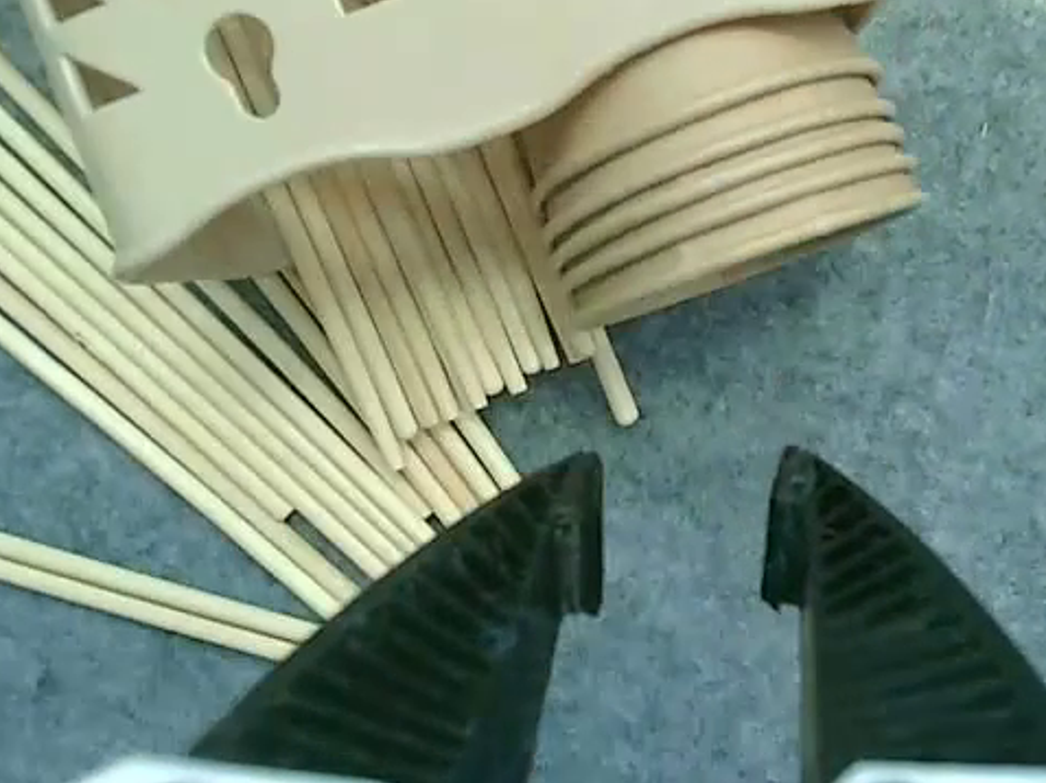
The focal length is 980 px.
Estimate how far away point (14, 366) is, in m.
0.254
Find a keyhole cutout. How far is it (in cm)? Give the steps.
Pixel: (239, 47)
Endpoints: (237, 14), (246, 109)
Span in the image = sqrt((246 - 237)^2 + (109 - 14)^2) = 95 px
Actual span ≈ 1.6 cm
Depth = focal length * actual span / span in the image = 980 * 1.6 / 95 = 16.5 cm
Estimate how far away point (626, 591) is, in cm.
25.7
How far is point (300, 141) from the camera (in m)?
0.165
